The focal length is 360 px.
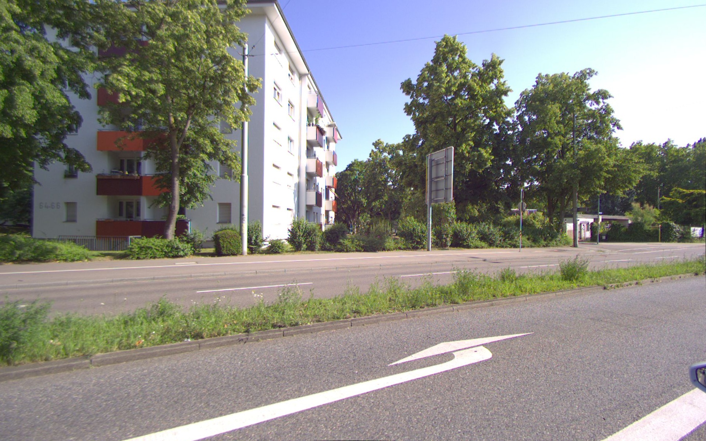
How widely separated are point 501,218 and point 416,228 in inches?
1397

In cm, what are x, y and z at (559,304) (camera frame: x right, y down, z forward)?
(377, 145, 671)

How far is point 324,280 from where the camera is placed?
9.66 metres

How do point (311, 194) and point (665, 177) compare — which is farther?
point (665, 177)

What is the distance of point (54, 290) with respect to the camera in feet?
27.3

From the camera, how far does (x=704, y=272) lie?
37.6ft

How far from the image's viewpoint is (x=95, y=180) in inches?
874

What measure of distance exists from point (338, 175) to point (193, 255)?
179 ft

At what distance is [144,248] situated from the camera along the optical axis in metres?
14.9

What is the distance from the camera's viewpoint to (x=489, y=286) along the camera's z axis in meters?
7.43

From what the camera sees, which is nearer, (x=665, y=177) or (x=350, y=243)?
(x=350, y=243)

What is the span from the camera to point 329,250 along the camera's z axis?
61.5ft

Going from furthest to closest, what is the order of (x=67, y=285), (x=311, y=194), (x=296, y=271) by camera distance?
(x=311, y=194) → (x=296, y=271) → (x=67, y=285)

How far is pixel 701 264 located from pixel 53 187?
32690 mm

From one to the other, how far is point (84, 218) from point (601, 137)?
3955 cm

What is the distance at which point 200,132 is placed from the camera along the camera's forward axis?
1726 cm

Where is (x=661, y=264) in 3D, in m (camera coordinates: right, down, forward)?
(10.35, 1.35, 12.27)

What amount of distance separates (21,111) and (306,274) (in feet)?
31.6

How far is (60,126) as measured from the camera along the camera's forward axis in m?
16.0

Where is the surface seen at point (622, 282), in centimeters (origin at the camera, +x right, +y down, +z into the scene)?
(685, 145, 929)

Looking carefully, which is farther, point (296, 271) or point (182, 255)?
point (182, 255)

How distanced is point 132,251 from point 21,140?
5.28 meters

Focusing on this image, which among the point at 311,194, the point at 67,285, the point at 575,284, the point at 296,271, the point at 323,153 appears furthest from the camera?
the point at 323,153
